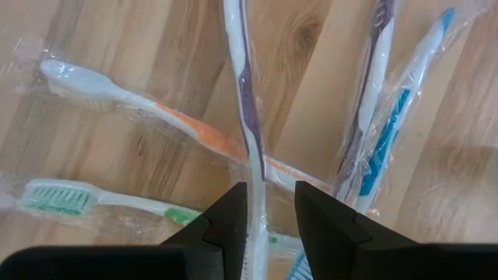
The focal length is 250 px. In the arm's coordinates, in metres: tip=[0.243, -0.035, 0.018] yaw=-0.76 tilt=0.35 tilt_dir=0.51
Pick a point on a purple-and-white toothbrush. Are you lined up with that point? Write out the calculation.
Purple-and-white toothbrush: pixel (248, 117)
Spot straight below the gripper: (264, 176)
Gap right in the image ≈ -0.008 m
Gap up in the image ≈ 0.033 m
Image right, in the arm's axes = (cos(yaw), sin(yaw)) = (cos(-0.76), sin(-0.76)) = (0.725, -0.689)
Image up, in the arm's axes = (-sin(yaw), cos(yaw)) = (0.689, 0.725)
Move = gap right × image right + gap up × image up = -0.008 × (0.725, -0.689) + 0.033 × (0.689, 0.725) = (0.017, 0.029) m
Target = tip + move = (0.243, -0.035) + (0.017, 0.029) = (0.260, -0.006) m
Distance to move = √(0.017² + 0.029²) = 0.034 m
Lined up (within 0.02 m)? 0.034 ≥ 0.02, so no
